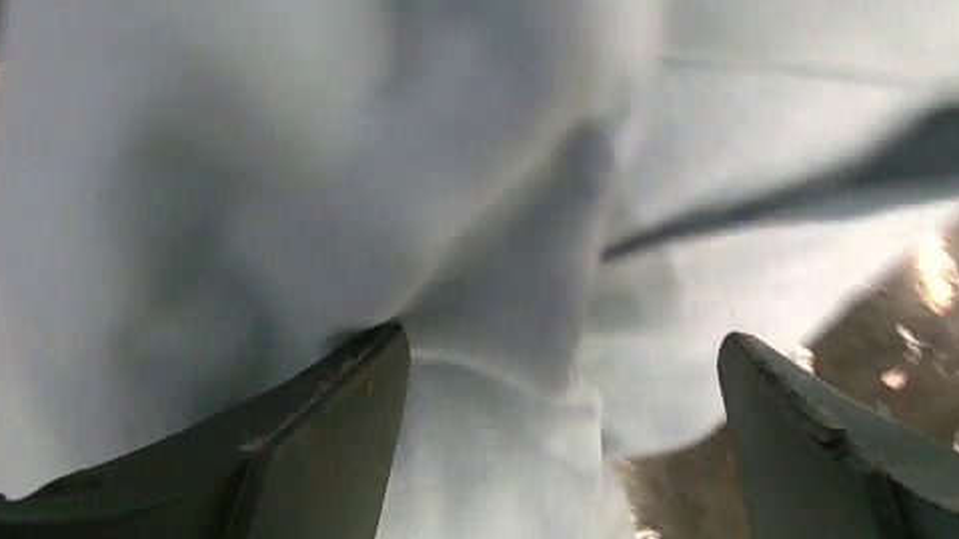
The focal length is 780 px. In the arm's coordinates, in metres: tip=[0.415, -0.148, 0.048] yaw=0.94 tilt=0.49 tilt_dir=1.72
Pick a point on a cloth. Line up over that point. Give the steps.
Cloth: pixel (577, 65)
Going straight down, the gripper lands at: (548, 325)
Offset right in the picture ≈ 0.005 m
Offset up in the picture ≈ 0.053 m
Picture right, in the arm's axes = (cos(yaw), sin(yaw)) = (cos(0.94), sin(0.94)) = (0.590, 0.808)
Picture up, in the arm's axes = (-sin(yaw), cos(yaw)) = (-0.808, 0.590)
Move = offset right * picture right + offset up * picture up = 0.005 * (0.590, 0.808) + 0.053 * (-0.808, 0.590) = (-0.040, 0.035) m
Goal = tip + move = (0.415, -0.148) + (-0.040, 0.035) = (0.375, -0.113) m
Length of the move = sqrt((-0.040)^2 + 0.035^2) = 0.053 m
Lined up before moving (within 0.02 m)? 0.053 >= 0.02, so no
